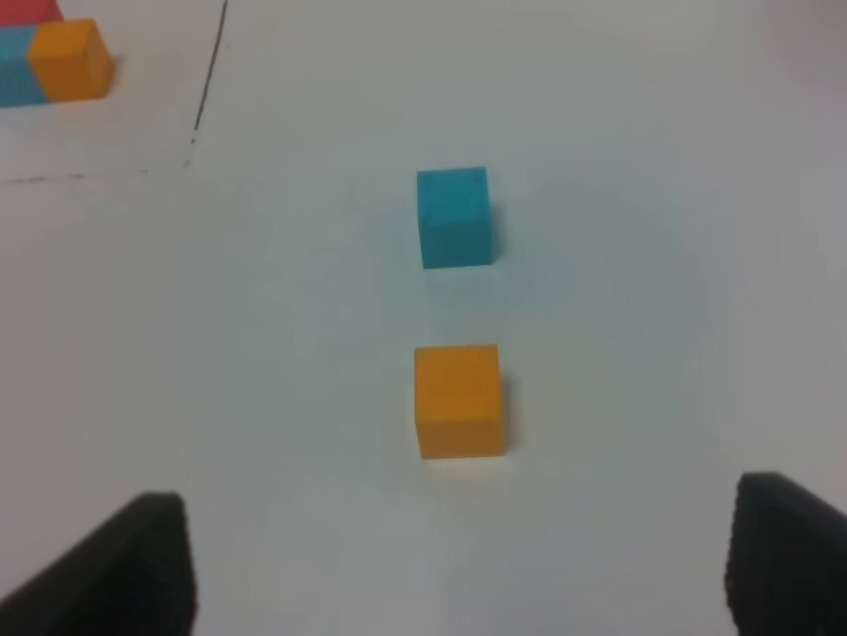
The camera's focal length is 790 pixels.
width of the orange (centimeters): 4.1
distance camera to the orange (centimeters): 36.4
distance camera to the cyan-blue (centimeters): 43.3
